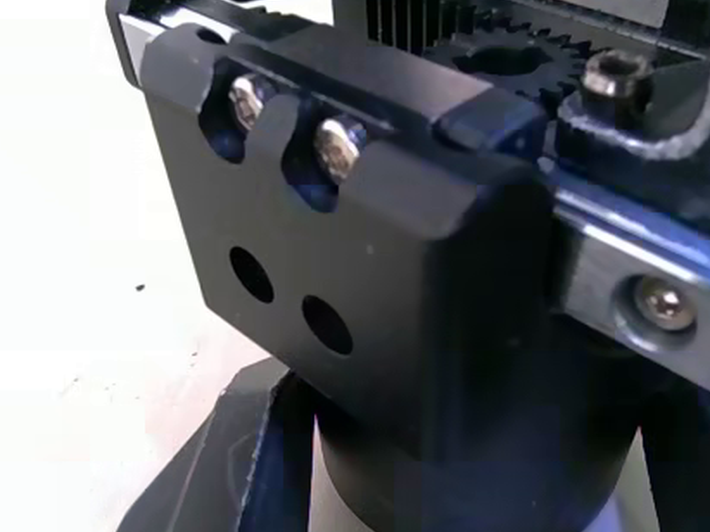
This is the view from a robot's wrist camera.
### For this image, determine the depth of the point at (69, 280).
14 centimeters

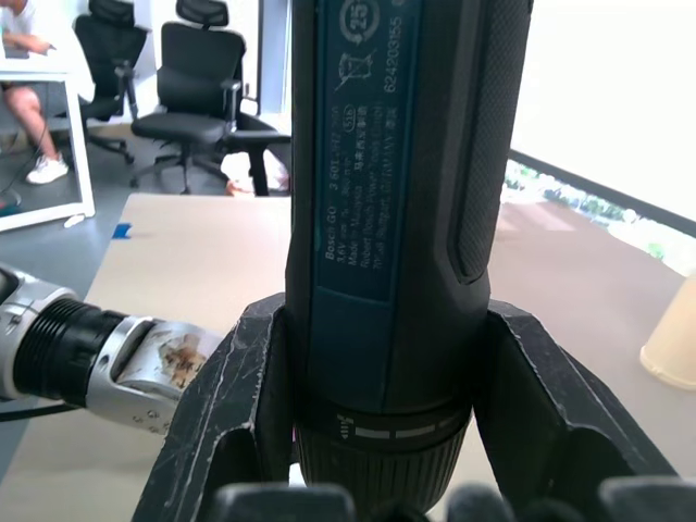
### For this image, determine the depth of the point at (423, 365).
7 centimeters

